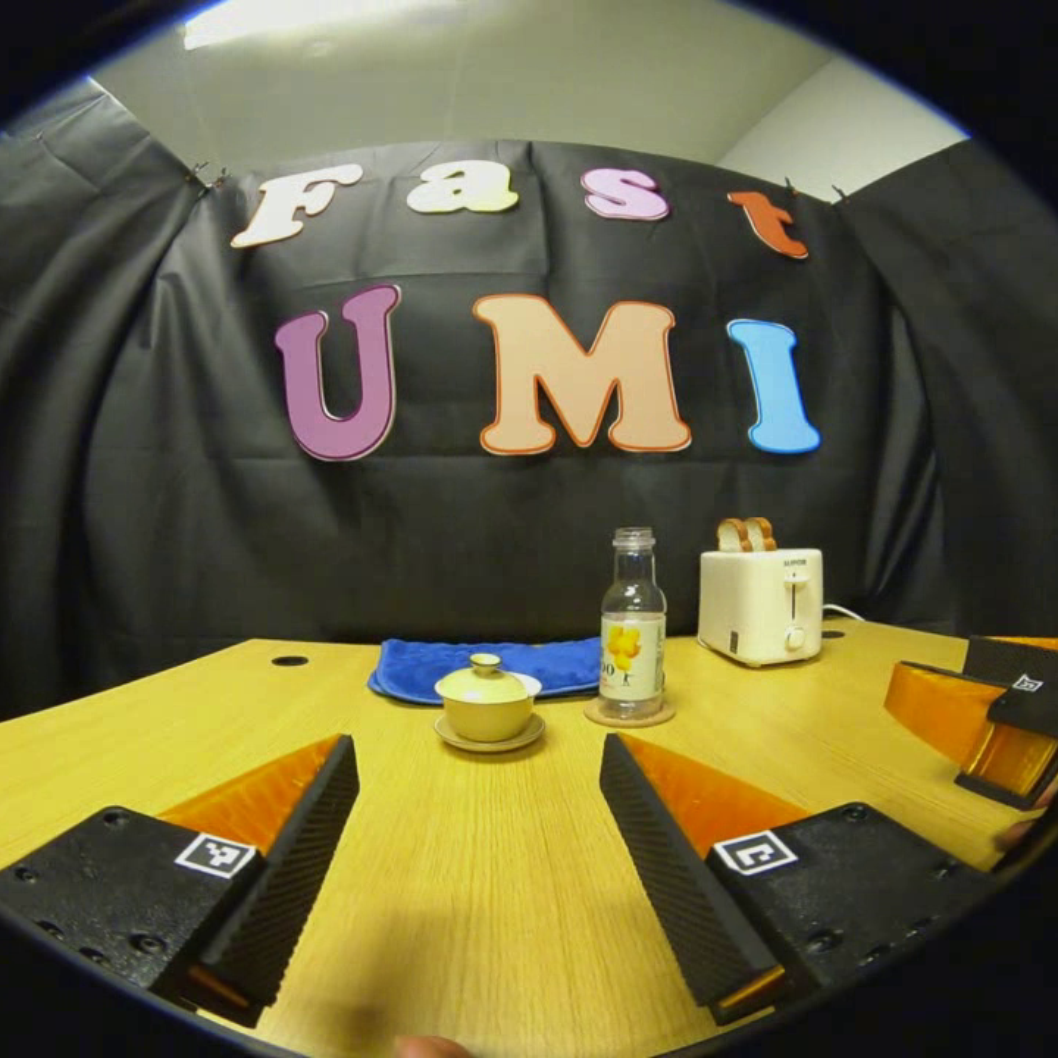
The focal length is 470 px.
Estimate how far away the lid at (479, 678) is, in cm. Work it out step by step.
Physical size ≈ 5.8 cm
Endpoints: (443, 678), (516, 678)
Apparent size = 516 - 443 = 73 px
Depth = focal length × physical size / apparent size = 470 × 5.8 / 73 = 37.3 cm
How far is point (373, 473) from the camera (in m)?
0.746
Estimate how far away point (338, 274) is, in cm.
73.7
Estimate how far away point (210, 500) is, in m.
0.756
